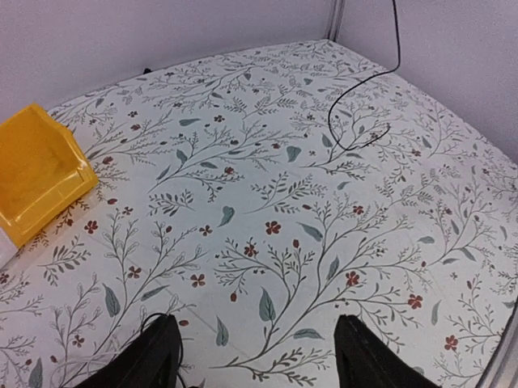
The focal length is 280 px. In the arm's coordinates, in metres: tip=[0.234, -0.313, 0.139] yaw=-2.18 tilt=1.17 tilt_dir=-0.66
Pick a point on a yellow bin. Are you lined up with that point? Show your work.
Yellow bin: at (45, 171)
Spot straight below the gripper: (241, 363)
Gap right in the image ≈ -0.279 m
Gap up in the image ≈ 0.198 m
Image right, in the arm's axes = (cos(yaw), sin(yaw)) = (cos(-2.18), sin(-2.18)) = (-0.572, -0.820)
Image up, in the arm's axes = (-sin(yaw), cos(yaw)) = (0.820, -0.572)
Move = gap right × image right + gap up × image up = -0.279 × (-0.572, -0.820) + 0.198 × (0.820, -0.572) = (0.322, 0.116) m
New position = tip + move = (0.234, -0.313) + (0.322, 0.116) = (0.556, -0.197) m
Length of the move = √(0.322² + 0.116²) = 0.342 m
Lined up (within 0.02 m)? 0.342 ≥ 0.02, so no
